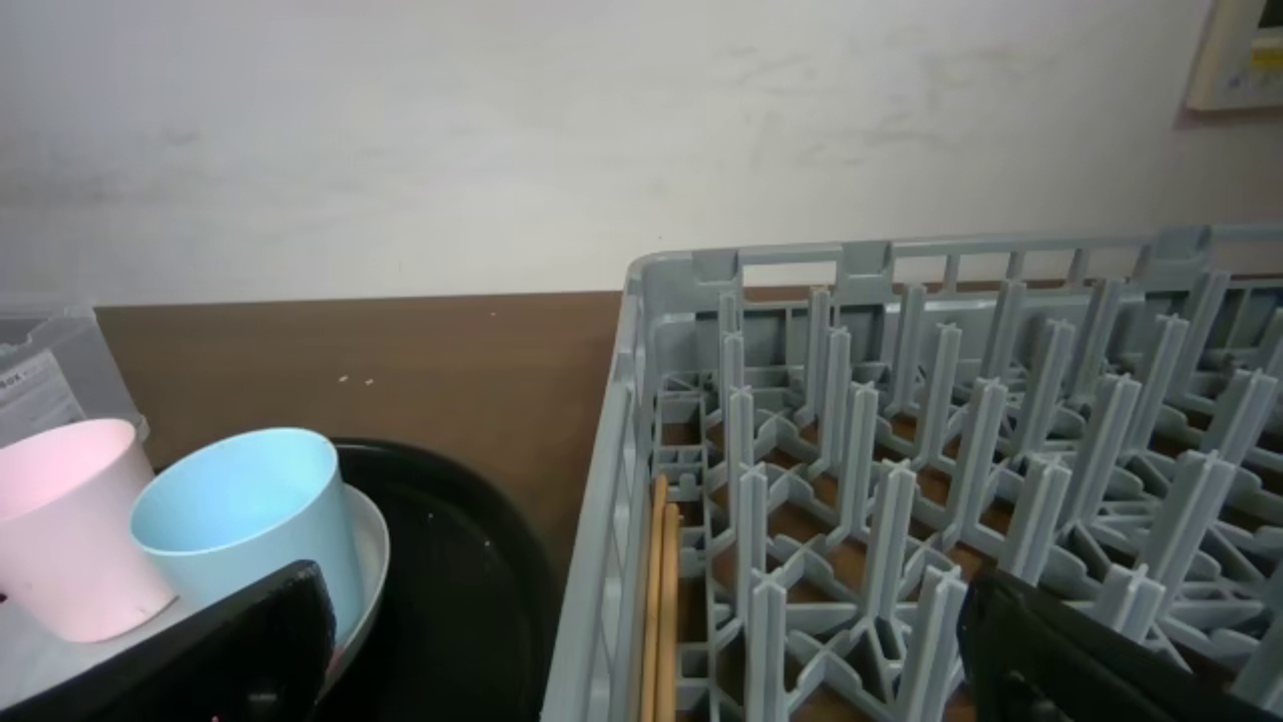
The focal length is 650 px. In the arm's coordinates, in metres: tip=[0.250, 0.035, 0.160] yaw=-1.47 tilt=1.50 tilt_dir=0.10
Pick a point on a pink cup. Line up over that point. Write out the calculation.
Pink cup: pixel (59, 524)
Going straight down, the gripper lands: below the picture
Error right in the picture ~ -0.240 m
Error up in the picture ~ 0.128 m
Picture right, in the arm's axes = (cos(yaw), sin(yaw)) = (cos(-1.47), sin(-1.47)) = (0.101, -0.995)
Picture up, in the arm's axes = (-sin(yaw), cos(yaw)) = (0.995, 0.101)
Move = error right * picture right + error up * picture up = -0.240 * (0.101, -0.995) + 0.128 * (0.995, 0.101) = (0.103, 0.252) m
New position = tip + move = (0.250, 0.035) + (0.103, 0.252) = (0.353, 0.287) m
Distance to move = sqrt(0.103**2 + 0.252**2) = 0.272 m
Already lined up (within 0.02 m)? 0.272 >= 0.02, so no
